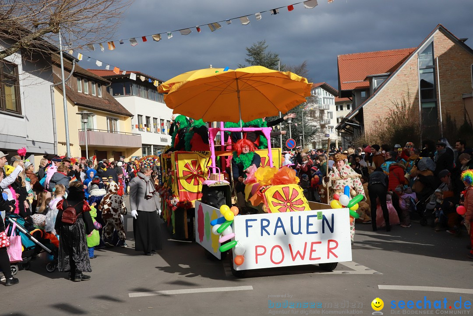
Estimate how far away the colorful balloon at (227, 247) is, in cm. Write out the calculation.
Edges: (219, 250), (237, 241)
Actual span ≈ 26.2 cm
Span in the image = √((237 - 219)² + (250 - 241)²) = 20 px
Focal length ≈ 470 px
Distance = focal length · actual span / span in the image = 470 · 26.2 / 20 = 615.7 cm
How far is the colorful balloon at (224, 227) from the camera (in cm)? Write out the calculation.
Edges: (218, 233), (231, 220)
Actual span ≈ 25.0 cm
Span in the image = √((231 - 218)² + (233 - 220)²) = 18 px
Distance = focal length · actual span / span in the image = 470 · 25.0 / 18 = 652.8 cm
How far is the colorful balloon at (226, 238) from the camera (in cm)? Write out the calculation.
Edges: (218, 241), (234, 233)
Actual span ≈ 23.1 cm
Span in the image = √((234 - 218)² + (241 - 233)²) = 18 px
Distance = focal length · actual span / span in the image = 470 · 23.1 / 18 = 603.2 cm
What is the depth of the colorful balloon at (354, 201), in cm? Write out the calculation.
Edges: (347, 206), (363, 195)
Actual span ≈ 27.6 cm
Span in the image = √((363 - 347)² + (206 - 195)²) = 19 px
Distance = focal length · actual span / span in the image = 470 · 27.6 / 19 = 682.7 cm
